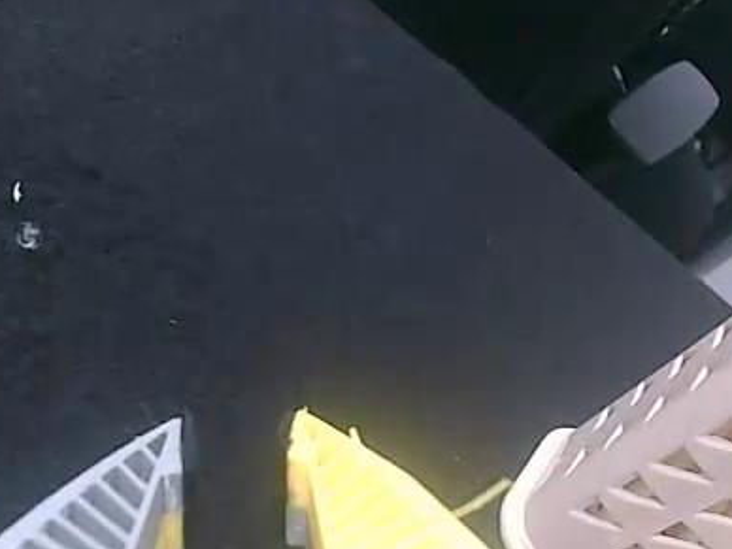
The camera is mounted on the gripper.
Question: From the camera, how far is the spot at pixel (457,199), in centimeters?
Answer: 37.7 cm

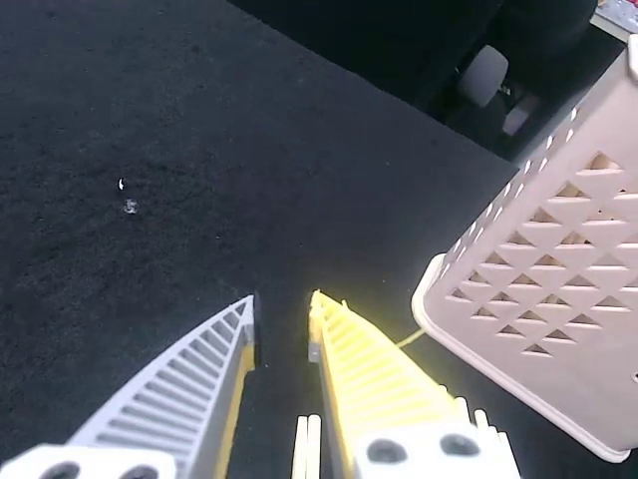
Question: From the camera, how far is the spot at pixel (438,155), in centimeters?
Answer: 38.8 cm

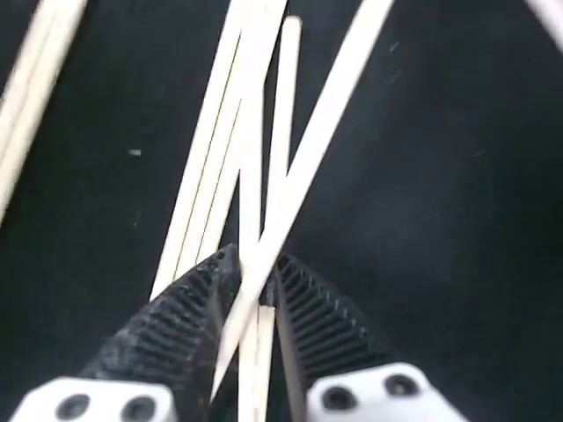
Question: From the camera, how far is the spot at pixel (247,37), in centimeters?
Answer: 13.9 cm

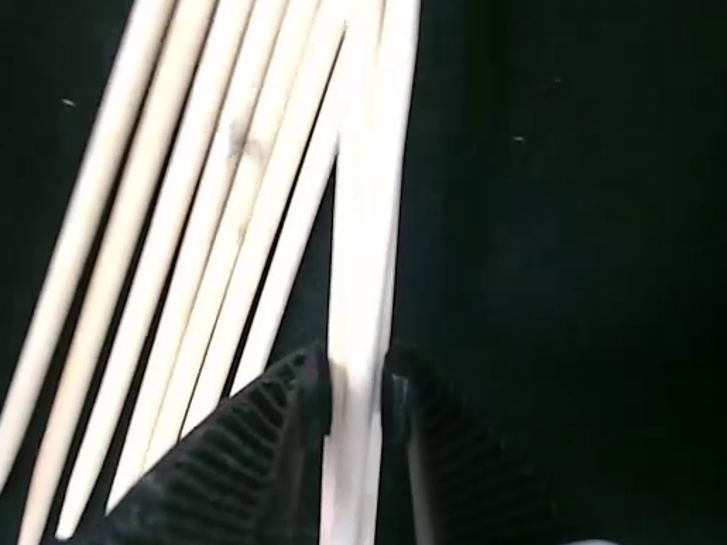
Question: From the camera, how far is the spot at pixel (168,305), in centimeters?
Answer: 15.2 cm

